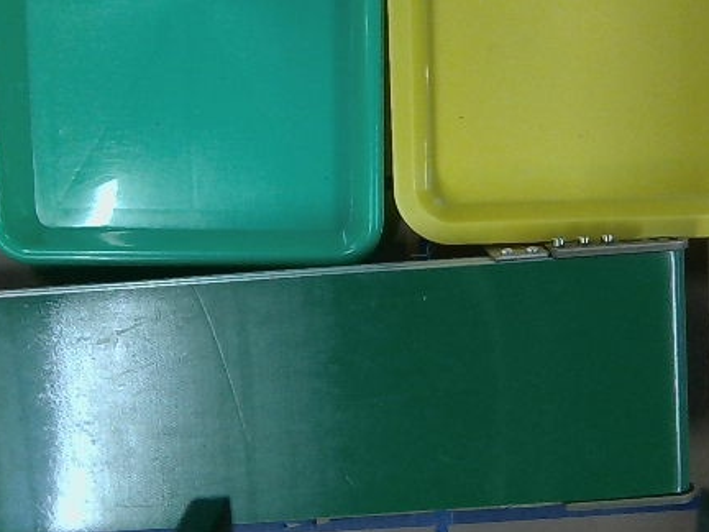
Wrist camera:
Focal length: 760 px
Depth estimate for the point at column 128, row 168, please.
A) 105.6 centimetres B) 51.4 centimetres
B) 51.4 centimetres
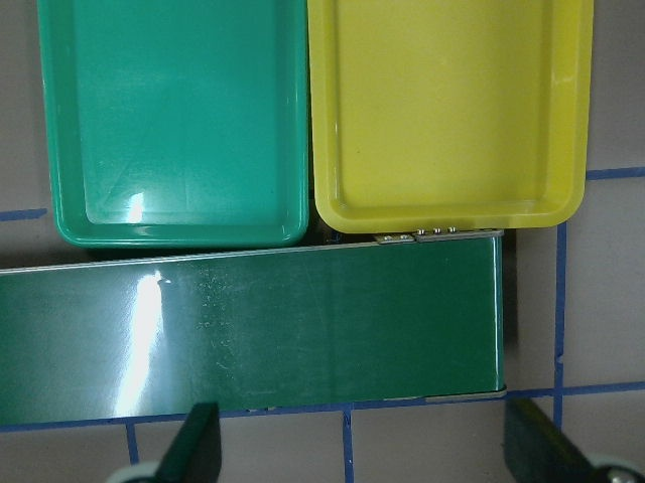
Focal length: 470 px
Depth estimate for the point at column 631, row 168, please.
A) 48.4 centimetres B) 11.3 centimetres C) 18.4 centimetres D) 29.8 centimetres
A) 48.4 centimetres
